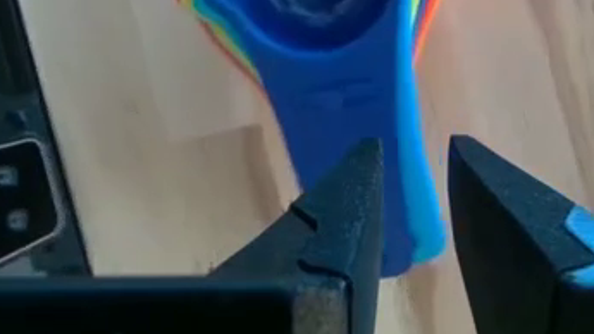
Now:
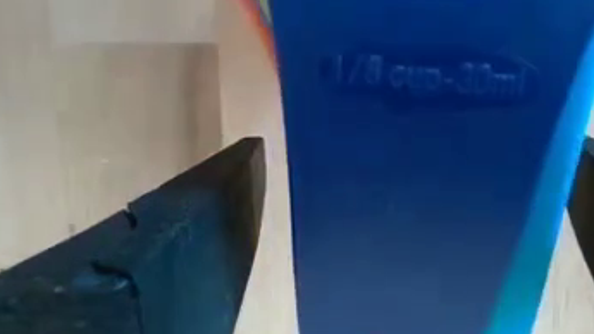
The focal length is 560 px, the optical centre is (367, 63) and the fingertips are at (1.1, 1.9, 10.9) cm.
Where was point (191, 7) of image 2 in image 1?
[240, 105]
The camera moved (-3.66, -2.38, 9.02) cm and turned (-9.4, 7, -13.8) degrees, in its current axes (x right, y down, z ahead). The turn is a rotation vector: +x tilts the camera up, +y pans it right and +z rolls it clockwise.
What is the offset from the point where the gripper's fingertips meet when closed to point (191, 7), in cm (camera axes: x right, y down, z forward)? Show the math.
In image 1: (240, 105)
Lens distortion: small
Without the rotation = (240, 105) rotated by (9.4, -7, 13.8) degrees = (170, -28)
Parallax in y = -28 − 7 = -35 px
Pixels from centre = -28 − 63 = -91 px
Depth = (focal length × move down − pixels from centre × move ahead) ÷ parallax = (560 × (-2.38) − (-91) × 9.02) ÷ (-35) = (-1332.8 − (-820.82)) ÷ (-35) = -511.98 ÷ (-35) = 14.6 cm
Right of the camera = (x − centre x) × depth ÷ focal length = (191 − 367) × 14.6 ÷ 560 = -4.6 cm
Down from the camera = (y − centre y) × depth ÷ focal length = (7 − 63) × 14.6 ÷ 560 = -1.5 cm
From the fingertips = (right, down, depth) − fingertips = (-4.6, -1.5, 14.6) − (1.1, 1.9, 10.9) = (-5.7, -3.4, 3.7) cm
If I closed now, would that point be between the fingertips? no
